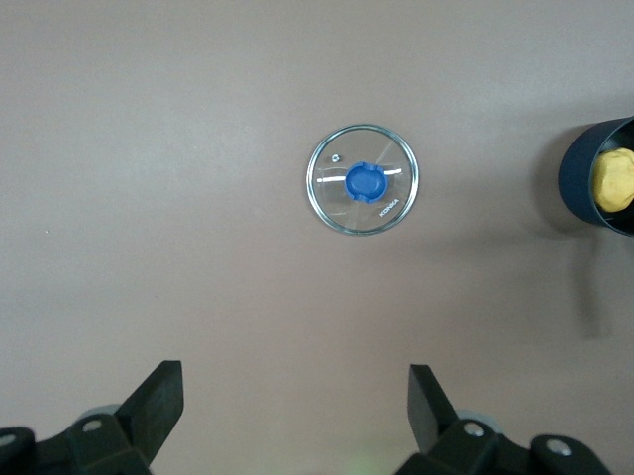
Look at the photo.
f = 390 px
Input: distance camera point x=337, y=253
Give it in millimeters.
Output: 626
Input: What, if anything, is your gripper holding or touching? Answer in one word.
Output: Nothing
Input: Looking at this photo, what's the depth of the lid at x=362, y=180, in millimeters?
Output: 557
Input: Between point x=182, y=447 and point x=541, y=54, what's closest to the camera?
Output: point x=541, y=54
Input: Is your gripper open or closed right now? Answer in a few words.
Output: It is open.
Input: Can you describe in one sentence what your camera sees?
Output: A round clear lid with a blue knob lies on a plain pale surface, with a dark blue container holding something yellow at the right edge and two black gripper fingers at the bottom.
